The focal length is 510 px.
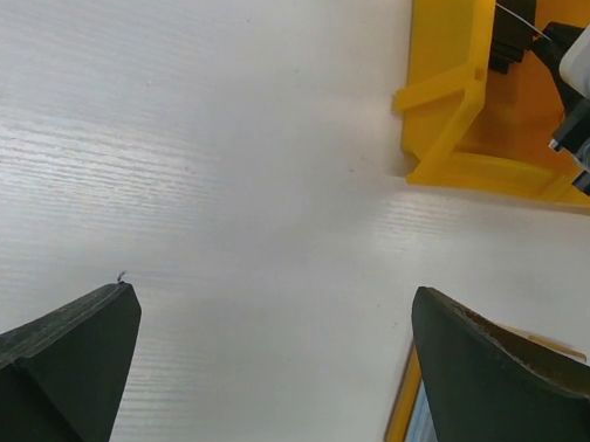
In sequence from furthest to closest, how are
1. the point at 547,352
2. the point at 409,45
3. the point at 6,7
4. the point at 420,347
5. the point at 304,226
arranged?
the point at 409,45 > the point at 304,226 > the point at 6,7 > the point at 420,347 > the point at 547,352

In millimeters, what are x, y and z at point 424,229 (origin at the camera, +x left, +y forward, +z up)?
(-89, 353, -6)

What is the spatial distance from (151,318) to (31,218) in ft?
0.27

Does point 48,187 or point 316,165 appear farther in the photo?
point 316,165

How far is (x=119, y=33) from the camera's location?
27.3cm

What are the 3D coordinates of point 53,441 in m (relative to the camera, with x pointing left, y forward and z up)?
(0.047, 0.096, -0.043)

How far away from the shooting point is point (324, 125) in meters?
0.32

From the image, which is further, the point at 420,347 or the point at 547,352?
the point at 420,347

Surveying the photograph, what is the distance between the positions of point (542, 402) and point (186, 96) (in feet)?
0.84

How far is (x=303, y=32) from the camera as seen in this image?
31.8cm

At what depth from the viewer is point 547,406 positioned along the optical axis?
6.9 cm

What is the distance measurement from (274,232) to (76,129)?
12.3 cm

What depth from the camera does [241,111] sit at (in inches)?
11.82

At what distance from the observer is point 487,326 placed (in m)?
0.11

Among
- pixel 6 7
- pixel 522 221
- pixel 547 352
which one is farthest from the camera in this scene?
pixel 522 221

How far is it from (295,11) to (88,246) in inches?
7.32

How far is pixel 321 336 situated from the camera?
0.32 metres

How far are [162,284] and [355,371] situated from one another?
0.14 metres

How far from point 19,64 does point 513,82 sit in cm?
33.0

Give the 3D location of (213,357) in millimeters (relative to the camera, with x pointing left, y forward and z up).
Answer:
(47, 291, -79)

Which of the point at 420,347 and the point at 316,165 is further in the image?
the point at 316,165

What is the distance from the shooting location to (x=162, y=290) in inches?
11.01

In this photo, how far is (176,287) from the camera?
28.3cm
